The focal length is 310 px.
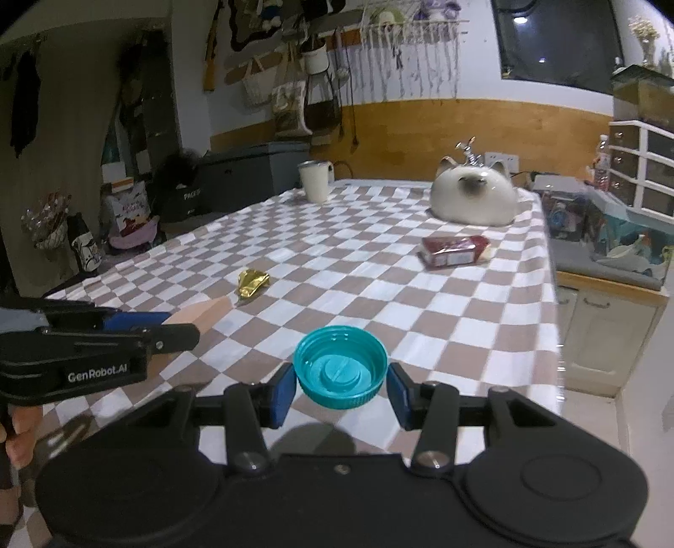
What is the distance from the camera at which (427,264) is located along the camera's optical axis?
40.3 cm

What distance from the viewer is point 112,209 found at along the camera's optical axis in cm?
177.0

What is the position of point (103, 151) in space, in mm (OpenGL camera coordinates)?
(-1950, 1142, -1797)

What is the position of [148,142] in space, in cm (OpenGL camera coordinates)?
(-143.0, 110.2, -178.0)

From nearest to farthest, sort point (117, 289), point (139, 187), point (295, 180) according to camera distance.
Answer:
point (117, 289) < point (295, 180) < point (139, 187)

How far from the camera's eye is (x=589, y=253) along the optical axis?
33.52 inches

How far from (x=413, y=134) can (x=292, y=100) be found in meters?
0.750

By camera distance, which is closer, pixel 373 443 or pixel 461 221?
pixel 373 443

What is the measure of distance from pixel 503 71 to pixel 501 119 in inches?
10.40

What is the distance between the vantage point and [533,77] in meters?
1.020

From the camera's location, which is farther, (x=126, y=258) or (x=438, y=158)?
(x=126, y=258)

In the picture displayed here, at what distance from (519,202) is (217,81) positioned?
7.793 ft

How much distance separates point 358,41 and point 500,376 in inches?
70.33

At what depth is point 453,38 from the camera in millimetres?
1090

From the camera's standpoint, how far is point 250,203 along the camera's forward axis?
1716 mm

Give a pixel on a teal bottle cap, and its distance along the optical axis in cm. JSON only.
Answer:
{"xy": [340, 367], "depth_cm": 14.4}

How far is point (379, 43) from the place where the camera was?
1262mm

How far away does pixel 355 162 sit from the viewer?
1680 millimetres
